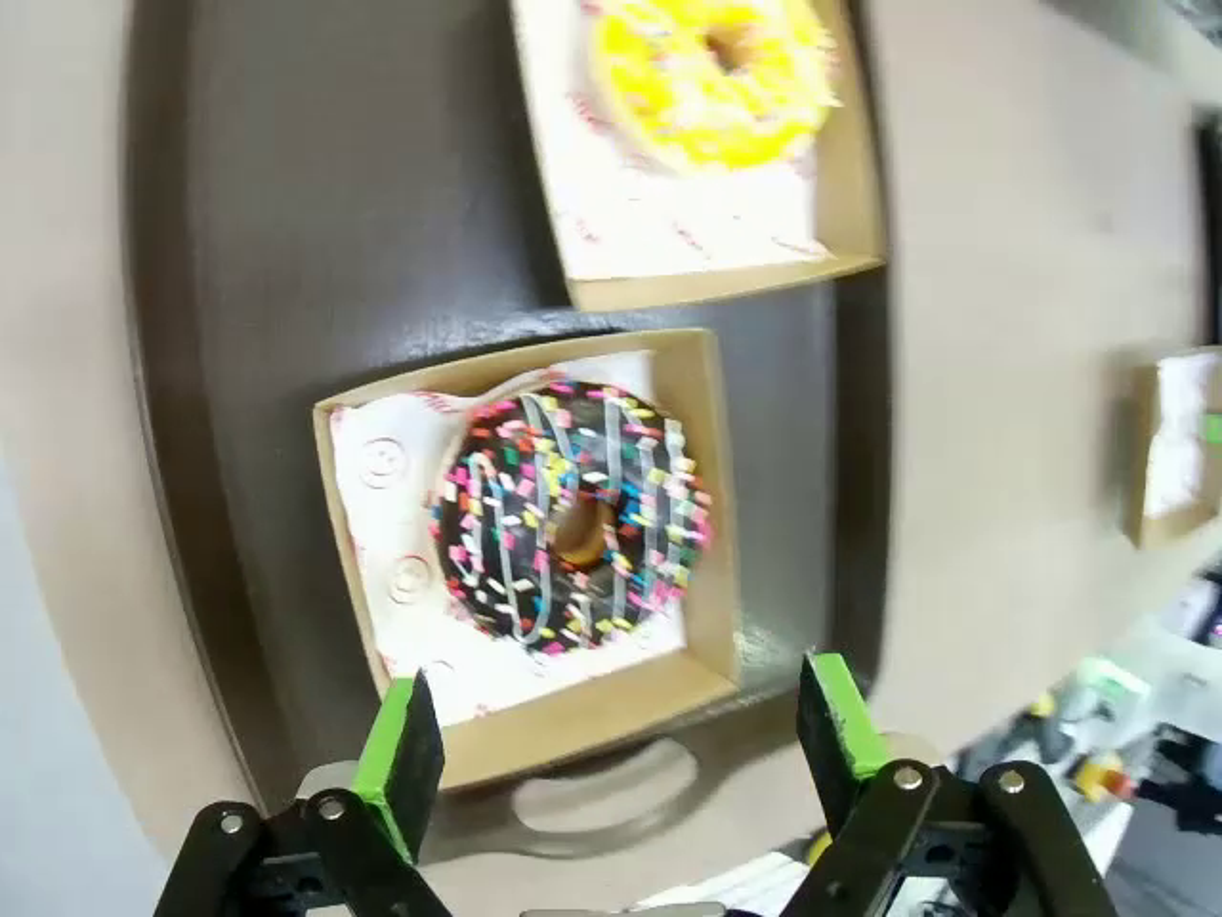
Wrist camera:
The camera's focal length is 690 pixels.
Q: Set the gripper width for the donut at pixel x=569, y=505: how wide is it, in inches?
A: roughly 3.6 in
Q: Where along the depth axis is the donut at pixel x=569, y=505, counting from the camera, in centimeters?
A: About 23.1 cm from the camera.
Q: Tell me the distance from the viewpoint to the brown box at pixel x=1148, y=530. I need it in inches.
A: 17.1 in, roughly.
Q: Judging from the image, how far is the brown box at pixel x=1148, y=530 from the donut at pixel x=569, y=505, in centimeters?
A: About 49.2 cm, straight-line.
